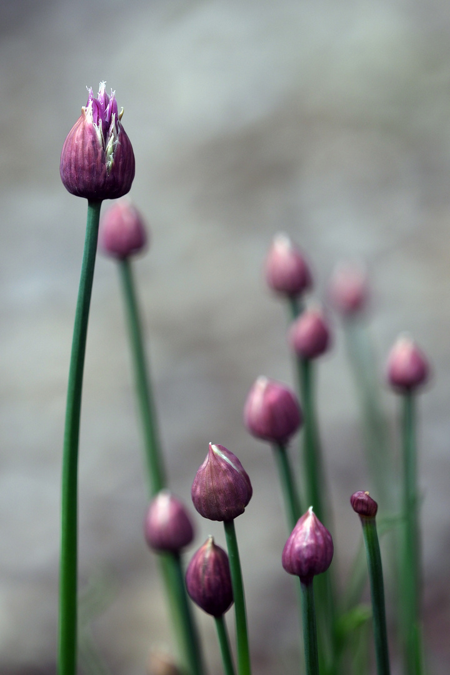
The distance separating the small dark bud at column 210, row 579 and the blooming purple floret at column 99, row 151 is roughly three inches.
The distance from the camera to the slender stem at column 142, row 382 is eleven inches.
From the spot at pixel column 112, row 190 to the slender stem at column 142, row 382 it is four inches.
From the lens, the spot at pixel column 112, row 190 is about seven inches away.
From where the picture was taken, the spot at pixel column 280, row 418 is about nine inches away.
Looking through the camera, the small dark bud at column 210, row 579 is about eight inches away.
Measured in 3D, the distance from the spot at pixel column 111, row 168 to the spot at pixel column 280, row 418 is three inches.
